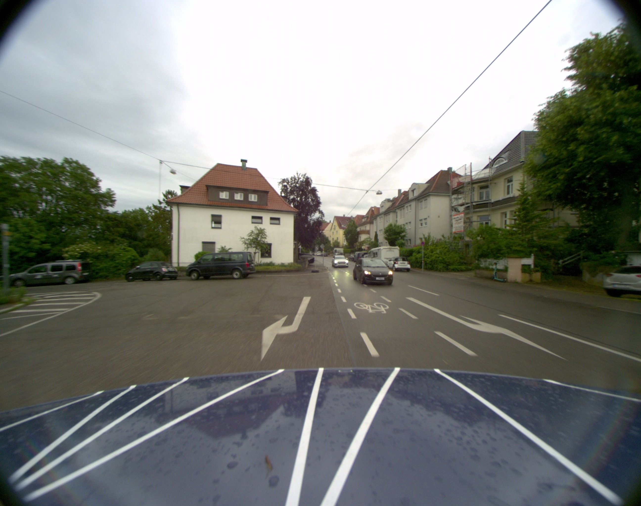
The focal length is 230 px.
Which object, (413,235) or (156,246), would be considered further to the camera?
(413,235)

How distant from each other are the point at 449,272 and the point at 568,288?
334 inches

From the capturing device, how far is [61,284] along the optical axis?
1763 centimetres

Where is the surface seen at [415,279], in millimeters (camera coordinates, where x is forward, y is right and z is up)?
(15812, 6616, -1713)

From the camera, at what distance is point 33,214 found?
1905cm

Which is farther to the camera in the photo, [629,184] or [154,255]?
[154,255]

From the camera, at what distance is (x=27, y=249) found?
17.9 m

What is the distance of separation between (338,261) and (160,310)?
25.1 metres

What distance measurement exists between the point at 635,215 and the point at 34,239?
136 feet

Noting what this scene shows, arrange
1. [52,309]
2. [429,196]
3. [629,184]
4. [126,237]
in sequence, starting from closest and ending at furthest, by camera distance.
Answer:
[52,309], [629,184], [126,237], [429,196]

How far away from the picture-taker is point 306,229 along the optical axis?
34.3m

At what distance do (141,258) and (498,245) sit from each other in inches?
1250

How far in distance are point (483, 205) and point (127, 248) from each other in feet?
114

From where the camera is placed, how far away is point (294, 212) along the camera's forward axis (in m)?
25.3

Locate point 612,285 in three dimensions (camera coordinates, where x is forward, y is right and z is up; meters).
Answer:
(9.79, 12.66, -1.33)

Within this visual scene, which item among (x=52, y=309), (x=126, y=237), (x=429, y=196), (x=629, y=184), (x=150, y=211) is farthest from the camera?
(x=150, y=211)

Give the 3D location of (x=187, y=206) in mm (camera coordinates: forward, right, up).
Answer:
(21847, -13051, 4718)

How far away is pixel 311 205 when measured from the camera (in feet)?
99.8

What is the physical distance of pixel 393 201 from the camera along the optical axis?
170 ft

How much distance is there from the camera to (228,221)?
915 inches

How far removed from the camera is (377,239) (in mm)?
47885

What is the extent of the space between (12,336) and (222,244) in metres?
18.2

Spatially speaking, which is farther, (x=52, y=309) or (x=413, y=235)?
(x=413, y=235)
